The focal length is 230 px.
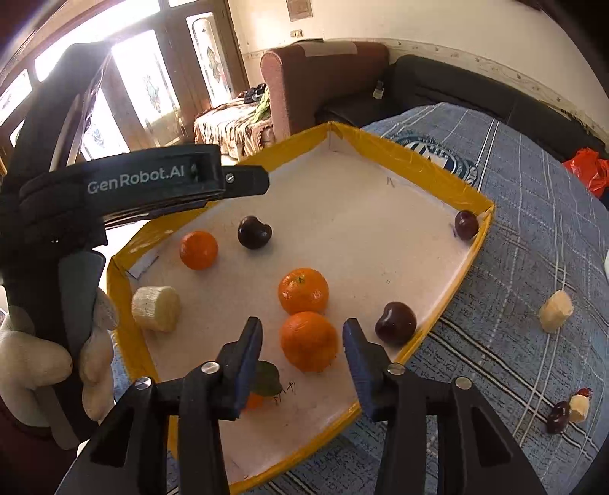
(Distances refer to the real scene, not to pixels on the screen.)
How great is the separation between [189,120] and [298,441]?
3186mm

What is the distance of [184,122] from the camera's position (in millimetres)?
2258

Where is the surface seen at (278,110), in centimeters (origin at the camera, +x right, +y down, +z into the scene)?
(-12.6, -85.3, 111.6)

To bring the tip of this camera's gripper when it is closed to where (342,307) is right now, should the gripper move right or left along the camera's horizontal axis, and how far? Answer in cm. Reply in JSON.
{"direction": "right", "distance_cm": 3.0}

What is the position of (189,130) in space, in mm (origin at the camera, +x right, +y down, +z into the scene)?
(-1409, -1656, 2362)

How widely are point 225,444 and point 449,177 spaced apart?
0.301 m

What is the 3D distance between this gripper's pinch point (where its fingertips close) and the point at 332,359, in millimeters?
30

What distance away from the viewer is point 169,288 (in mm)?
166

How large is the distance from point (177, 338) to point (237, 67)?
3380mm

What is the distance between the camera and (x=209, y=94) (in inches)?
88.21

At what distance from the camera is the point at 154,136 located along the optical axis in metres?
2.118

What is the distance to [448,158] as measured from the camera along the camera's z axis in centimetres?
27.5

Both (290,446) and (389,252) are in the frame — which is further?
(389,252)

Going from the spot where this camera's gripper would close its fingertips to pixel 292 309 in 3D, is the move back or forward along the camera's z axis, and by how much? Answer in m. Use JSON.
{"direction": "forward", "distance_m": 0.025}

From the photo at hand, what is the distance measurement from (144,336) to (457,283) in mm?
246

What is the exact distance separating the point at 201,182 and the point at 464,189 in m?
0.233

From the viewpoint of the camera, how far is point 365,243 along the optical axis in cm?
20.1

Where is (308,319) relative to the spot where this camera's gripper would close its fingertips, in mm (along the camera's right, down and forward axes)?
(3, -3, 4)

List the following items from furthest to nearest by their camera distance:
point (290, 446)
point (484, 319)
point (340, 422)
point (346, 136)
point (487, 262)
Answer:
point (346, 136), point (487, 262), point (484, 319), point (290, 446), point (340, 422)

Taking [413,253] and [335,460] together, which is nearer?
[335,460]

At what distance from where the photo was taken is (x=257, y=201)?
0.244 m

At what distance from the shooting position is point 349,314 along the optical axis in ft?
0.544

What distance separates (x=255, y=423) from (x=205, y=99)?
3220 mm

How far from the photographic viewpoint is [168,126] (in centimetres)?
216.7

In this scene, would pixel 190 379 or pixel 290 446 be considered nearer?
pixel 190 379

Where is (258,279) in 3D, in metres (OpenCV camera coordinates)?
(-0.035, 0.014, 0.190)

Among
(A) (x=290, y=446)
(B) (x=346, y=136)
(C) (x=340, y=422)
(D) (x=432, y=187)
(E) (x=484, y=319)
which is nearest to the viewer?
(C) (x=340, y=422)
